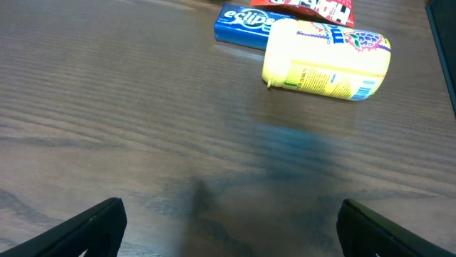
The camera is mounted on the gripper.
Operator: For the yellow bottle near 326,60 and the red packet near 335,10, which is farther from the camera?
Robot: I think the red packet.
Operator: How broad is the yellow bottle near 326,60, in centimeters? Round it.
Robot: It's about 5 cm across.
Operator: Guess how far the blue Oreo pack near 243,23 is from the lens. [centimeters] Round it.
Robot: 23 cm or so.
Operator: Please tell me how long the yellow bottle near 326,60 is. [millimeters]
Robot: Somewhere around 92 mm.
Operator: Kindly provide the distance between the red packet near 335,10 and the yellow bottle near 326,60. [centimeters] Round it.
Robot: I'd say 11 cm.
